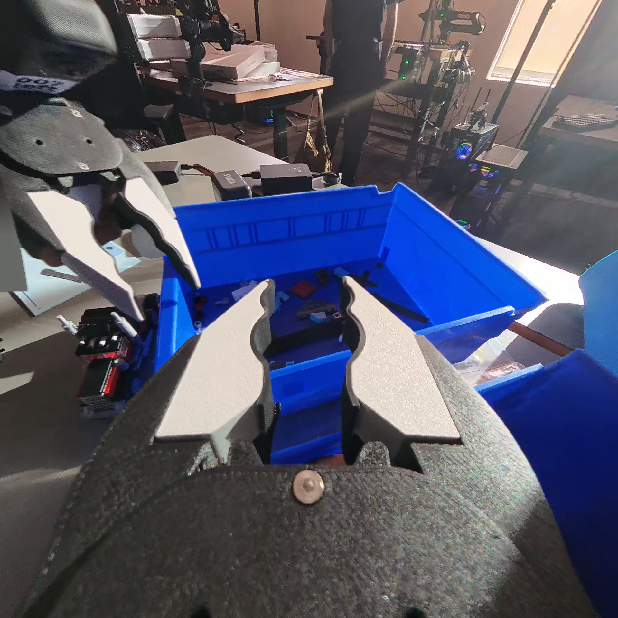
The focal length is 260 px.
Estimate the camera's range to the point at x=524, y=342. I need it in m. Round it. 0.29 metres
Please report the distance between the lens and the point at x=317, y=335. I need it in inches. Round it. 11 inches
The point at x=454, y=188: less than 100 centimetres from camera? no
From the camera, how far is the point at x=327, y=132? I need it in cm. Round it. 203 centimetres
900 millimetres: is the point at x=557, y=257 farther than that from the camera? yes
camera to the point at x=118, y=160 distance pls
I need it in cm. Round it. 21 centimetres
